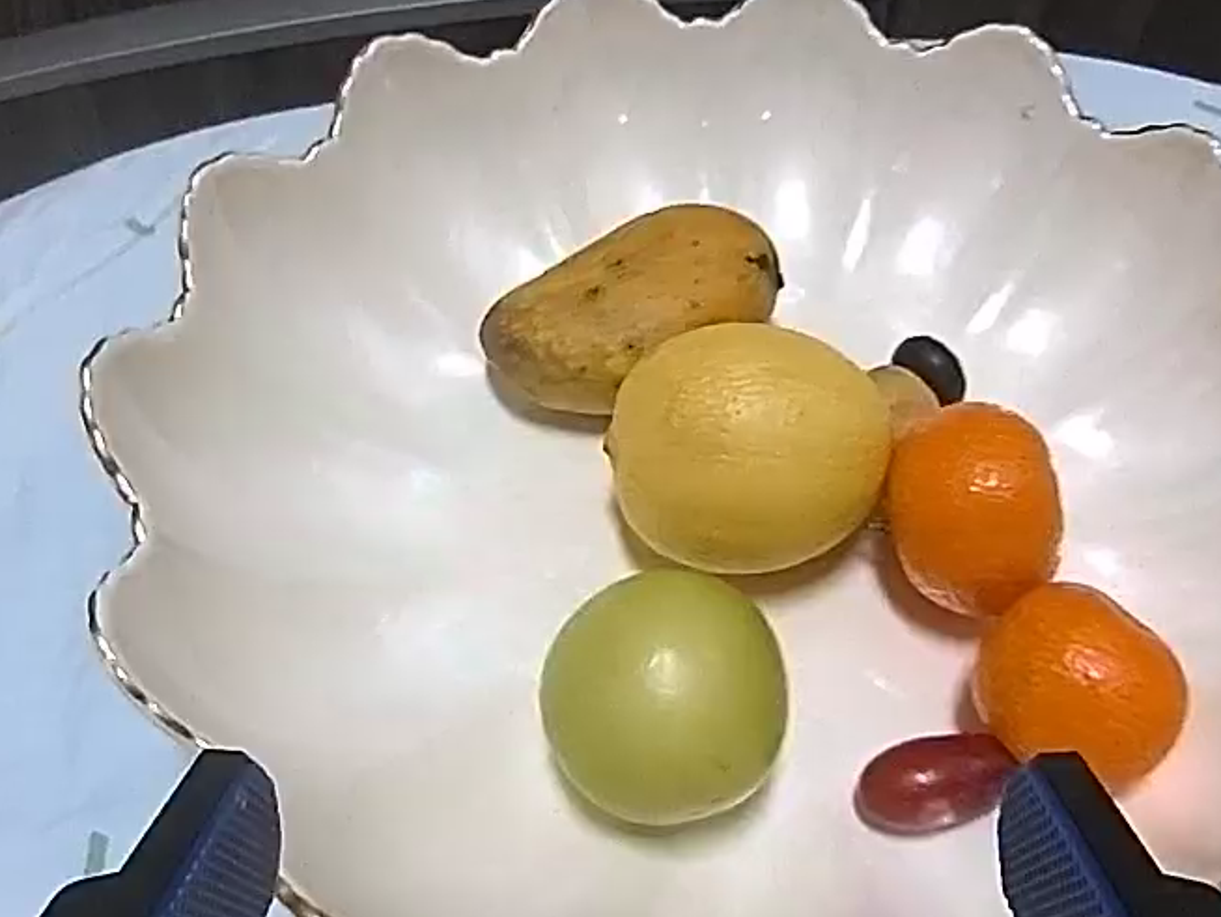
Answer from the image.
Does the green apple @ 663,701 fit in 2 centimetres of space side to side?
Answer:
No.
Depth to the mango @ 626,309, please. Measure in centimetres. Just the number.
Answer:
26.7
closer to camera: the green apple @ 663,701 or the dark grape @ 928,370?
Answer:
green apple
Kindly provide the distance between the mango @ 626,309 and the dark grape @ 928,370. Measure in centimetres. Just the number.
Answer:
7.7
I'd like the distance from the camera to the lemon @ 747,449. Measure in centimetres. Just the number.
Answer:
22.8
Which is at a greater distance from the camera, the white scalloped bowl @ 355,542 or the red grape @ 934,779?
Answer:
white scalloped bowl
